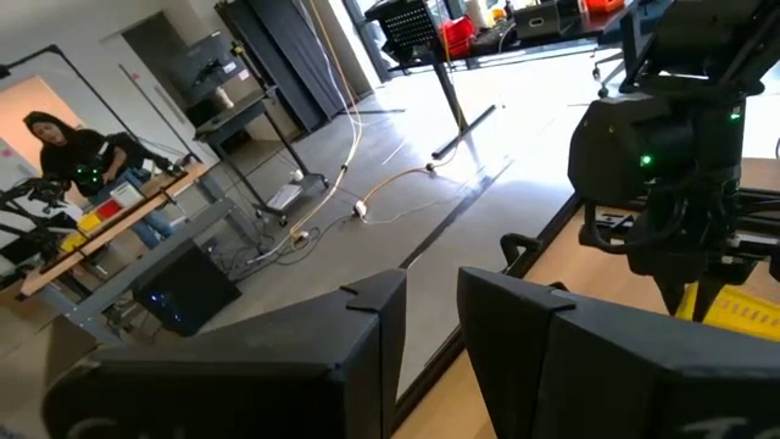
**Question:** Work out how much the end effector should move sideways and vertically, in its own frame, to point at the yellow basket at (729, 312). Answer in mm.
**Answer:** Move 331 millimetres right and 166 millimetres down.

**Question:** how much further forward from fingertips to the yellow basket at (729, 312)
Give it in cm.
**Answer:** Approx. 24.7 centimetres.

